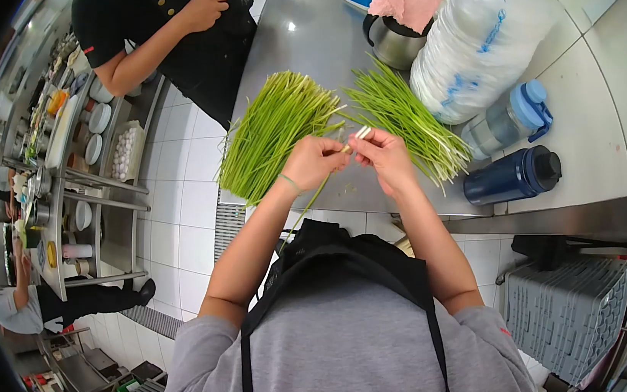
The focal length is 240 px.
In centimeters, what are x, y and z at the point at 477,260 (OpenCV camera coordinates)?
(106.1, 42.4, 122.5)

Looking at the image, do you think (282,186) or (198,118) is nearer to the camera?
(282,186)

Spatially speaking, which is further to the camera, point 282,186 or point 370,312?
point 282,186

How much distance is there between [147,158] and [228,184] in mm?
1653

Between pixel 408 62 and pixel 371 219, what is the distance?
97.8cm

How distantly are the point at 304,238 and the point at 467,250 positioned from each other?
127.5 cm

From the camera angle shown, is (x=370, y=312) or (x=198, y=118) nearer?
(x=370, y=312)

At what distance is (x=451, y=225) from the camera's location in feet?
2.103

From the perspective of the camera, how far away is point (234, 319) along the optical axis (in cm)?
26.4

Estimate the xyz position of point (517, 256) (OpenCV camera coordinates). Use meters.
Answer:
(1.411, 0.431, 1.147)

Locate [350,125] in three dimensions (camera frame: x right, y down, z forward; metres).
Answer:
(0.074, -0.143, 0.461)

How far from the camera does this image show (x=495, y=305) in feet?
3.677

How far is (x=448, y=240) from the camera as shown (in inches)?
12.08

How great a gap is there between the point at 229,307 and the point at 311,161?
232 millimetres

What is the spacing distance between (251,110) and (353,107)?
215 millimetres

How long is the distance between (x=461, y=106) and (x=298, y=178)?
299 mm

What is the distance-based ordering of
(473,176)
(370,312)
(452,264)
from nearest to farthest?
(370,312) < (452,264) < (473,176)

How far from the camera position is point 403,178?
31.3cm

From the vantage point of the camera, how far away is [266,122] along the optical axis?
0.444 meters

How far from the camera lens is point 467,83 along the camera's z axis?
26.6cm

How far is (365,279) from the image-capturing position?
28.7 centimetres

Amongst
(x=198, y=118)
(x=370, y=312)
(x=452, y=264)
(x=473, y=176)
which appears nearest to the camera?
(x=370, y=312)

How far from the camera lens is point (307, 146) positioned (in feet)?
1.042
